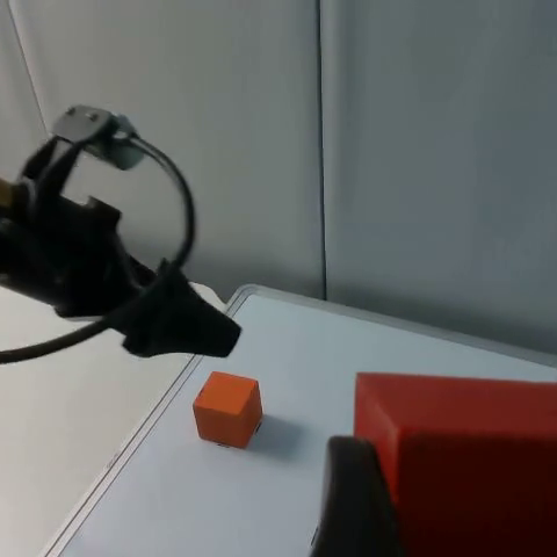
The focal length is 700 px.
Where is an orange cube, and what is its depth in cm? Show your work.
Position in the image: (229, 412)
Endpoints: (220, 444), (235, 376)
Span in pixels = √((235 − 220)² + (444 − 376)²) = 70 px
True span ≈ 6.9 cm
Depth = focal length × true span / span in pixels = 700 × 6.9 / 70 = 69.0 cm
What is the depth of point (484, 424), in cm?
10.0
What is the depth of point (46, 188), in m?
0.390
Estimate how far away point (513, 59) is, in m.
0.614
